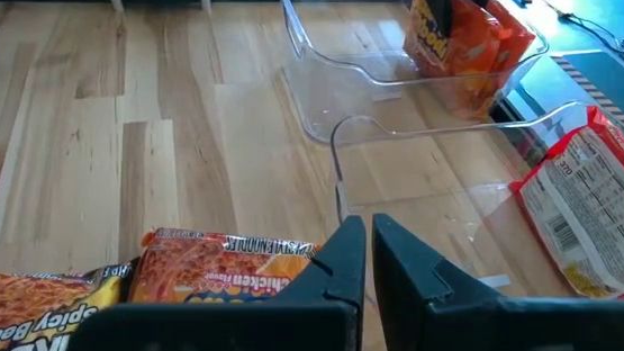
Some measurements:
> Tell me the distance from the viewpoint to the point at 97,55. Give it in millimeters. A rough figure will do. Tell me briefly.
I'd estimate 412 millimetres.
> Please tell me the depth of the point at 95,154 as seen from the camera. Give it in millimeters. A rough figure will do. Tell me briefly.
Roughly 334 millimetres from the viewpoint.
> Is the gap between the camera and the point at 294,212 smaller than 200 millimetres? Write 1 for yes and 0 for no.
0
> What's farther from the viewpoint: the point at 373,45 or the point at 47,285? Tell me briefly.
The more distant is the point at 373,45.
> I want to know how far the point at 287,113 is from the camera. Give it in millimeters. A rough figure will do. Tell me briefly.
I'd say 395 millimetres.
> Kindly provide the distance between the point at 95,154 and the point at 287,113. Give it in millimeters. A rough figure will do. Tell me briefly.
Approximately 183 millimetres.
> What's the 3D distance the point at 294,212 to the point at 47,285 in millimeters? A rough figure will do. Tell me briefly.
approx 174 millimetres
